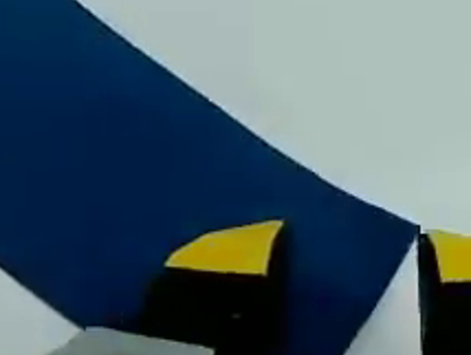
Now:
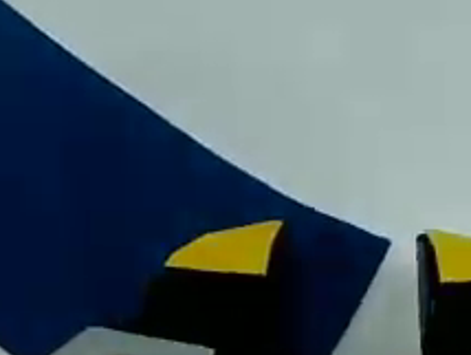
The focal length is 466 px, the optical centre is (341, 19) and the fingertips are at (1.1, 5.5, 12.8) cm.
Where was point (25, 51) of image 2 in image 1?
[81, 37]
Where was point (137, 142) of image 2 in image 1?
[195, 129]
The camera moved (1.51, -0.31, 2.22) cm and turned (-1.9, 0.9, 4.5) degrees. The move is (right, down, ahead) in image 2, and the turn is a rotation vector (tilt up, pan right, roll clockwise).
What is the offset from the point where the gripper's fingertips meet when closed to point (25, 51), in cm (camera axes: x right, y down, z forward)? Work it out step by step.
Same point in image 1: (81, 37)
Lens distortion: too large to triangulate
Depth by eye ~ 16.4 cm
Right of the camera ~ -13.4 cm
Down from the camera ~ 1.4 cm
From the fingertips = (right, down, depth) - fingertips = (-13.4, 1.4, 16.4) - (1.1, 5.5, 12.8) = (-14.5, -4.1, 3.6) cm
Between the fingers? no
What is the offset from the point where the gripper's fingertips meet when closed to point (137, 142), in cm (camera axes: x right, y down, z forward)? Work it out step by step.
Same point in image 1: (195, 129)
Lens distortion: too large to triangulate
Depth by eye ~ 14.6 cm
Right of the camera ~ -7.1 cm
Down from the camera ~ 4.3 cm
From the fingertips = (right, down, depth) - fingertips = (-7.1, 4.3, 14.6) - (1.1, 5.5, 12.8) = (-8.2, -1.2, 1.8) cm
Between the fingers? no
